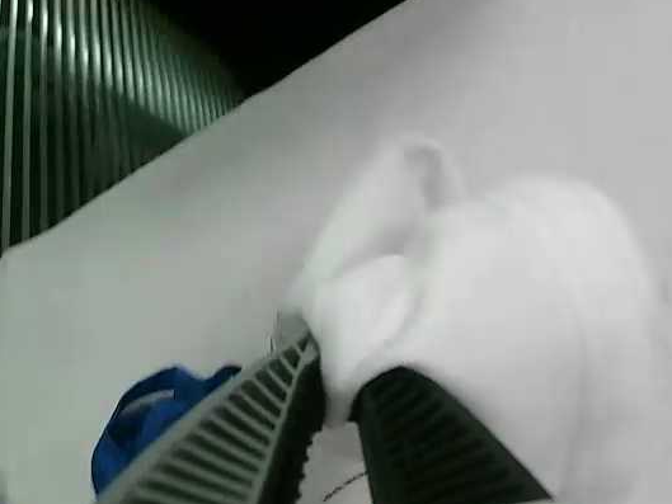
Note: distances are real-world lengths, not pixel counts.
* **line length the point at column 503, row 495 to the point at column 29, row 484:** 507 mm
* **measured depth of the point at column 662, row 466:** 271 mm
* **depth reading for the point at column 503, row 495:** 84 mm
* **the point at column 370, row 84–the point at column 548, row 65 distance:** 129 mm
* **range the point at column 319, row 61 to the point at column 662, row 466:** 359 mm
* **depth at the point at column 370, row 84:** 424 mm
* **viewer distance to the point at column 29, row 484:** 483 mm
